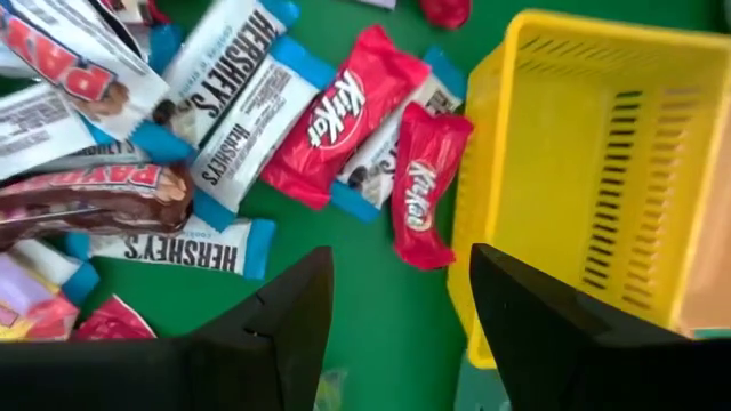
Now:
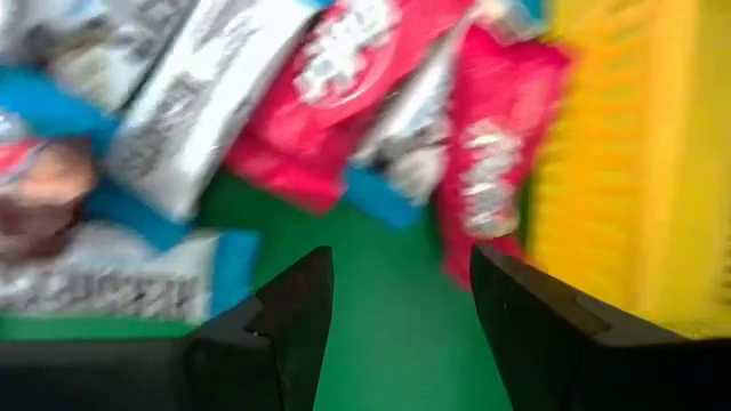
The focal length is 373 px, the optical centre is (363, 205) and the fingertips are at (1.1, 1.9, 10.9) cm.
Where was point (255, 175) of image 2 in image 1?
[279, 185]
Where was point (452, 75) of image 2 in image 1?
[398, 132]
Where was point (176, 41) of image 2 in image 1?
[233, 108]
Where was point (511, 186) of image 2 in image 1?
[433, 200]
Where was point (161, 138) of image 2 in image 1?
[225, 163]
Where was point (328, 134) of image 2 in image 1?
[324, 165]
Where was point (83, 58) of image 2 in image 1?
[184, 118]
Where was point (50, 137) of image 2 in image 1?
[161, 162]
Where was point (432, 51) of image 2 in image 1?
[388, 116]
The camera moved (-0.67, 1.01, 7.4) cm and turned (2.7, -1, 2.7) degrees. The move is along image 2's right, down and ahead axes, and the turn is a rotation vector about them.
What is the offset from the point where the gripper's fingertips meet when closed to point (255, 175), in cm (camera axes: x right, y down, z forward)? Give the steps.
In image 1: (279, 185)
Lens distortion: small
Corrected for the turn = (279, 185) rotated by (-2.7, 1, -2.7) degrees = (285, 206)
Parallax in y = 206 - 175 = 31 px
Pixels from centre = 206 - 205 = 1 px
Depth = (focal length · move down - pixels from centre · move ahead) / parallax = (373 · 1.01 - 1 · 7.4) / 31 = (376.73 - 7.4) / 31 = 369.33 / 31 = 11.9 cm
Right of the camera = (x - centre x) · depth / focal length = (255 - 363) · 11.9 / 373 = -3.4 cm
Down from the camera = (y - centre y) · depth / focal length = (175 - 205) · 11.9 / 373 = -1.0 cm
From the fingertips = (right, down, depth) - fingertips = (-3.4, -1.0, 11.9) - (1.1, 1.9, 10.9) = (-4.5, -2.9, 1.0) cm
Is that point where the fingertips would close? no
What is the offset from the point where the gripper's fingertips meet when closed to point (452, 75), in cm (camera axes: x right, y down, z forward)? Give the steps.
In image 1: (398, 132)
Lens distortion: small
Corrected for the turn = (398, 132) rotated by (-2.7, 1, -2.7) degrees = (401, 148)
Parallax in y = 148 - 75 = 73 px
Pixels from centre = 148 - 205 = -57 px
Depth = (focal length · move down - pixels from centre · move ahead) / parallax = (373 · 1.01 - (-57) · 7.4) / 73 = (376.73 - (-421.8)) / 73 = 798.53 / 73 = 10.9 cm
Right of the camera = (x - centre x) · depth / focal length = (452 - 363) · 10.9 / 373 = 2.6 cm
Down from the camera = (y - centre y) · depth / focal length = (75 - 205) · 10.9 / 373 = -3.8 cm
From the fingertips = (right, down, depth) - fingertips = (2.6, -3.8, 10.9) - (1.1, 1.9, 10.9) = (1.5, -5.7, 0.0) cm
Is that point where the fingertips would close? no
